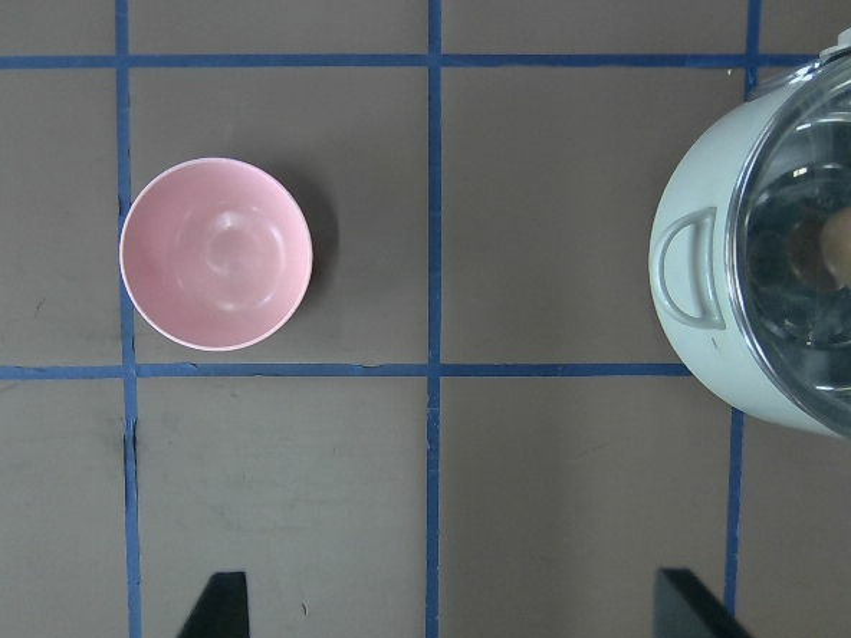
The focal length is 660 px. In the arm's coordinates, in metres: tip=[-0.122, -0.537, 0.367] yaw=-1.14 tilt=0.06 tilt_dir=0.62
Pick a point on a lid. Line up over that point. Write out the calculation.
Lid: pixel (788, 240)
Where the gripper would land: (416, 396)
Gap right in the picture ≈ 0.267 m
Gap up in the picture ≈ 0.114 m
Picture right, in the arm's axes = (cos(yaw), sin(yaw)) = (cos(-1.14), sin(-1.14)) = (0.418, -0.909)
Picture up, in the arm's axes = (-sin(yaw), cos(yaw)) = (0.909, 0.418)
Move = gap right × picture right + gap up × picture up = 0.267 × (0.418, -0.909) + 0.114 × (0.909, 0.418) = (0.215, -0.195) m
New position = tip + move = (-0.122, -0.537) + (0.215, -0.195) = (0.093, -0.732) m
Distance to move = √(0.215² + (-0.195)²) = 0.290 m
Lined up to begin with (within 0.02 m)? 0.290 ≥ 0.02, so no
